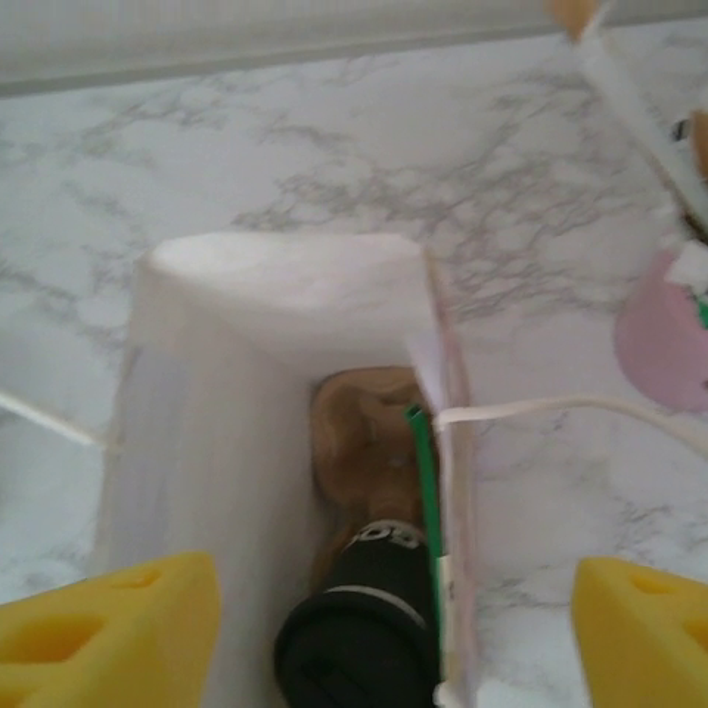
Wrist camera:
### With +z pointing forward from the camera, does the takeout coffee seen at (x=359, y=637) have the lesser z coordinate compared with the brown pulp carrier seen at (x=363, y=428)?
yes

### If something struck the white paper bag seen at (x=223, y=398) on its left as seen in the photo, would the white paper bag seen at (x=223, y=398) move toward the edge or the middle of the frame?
the middle

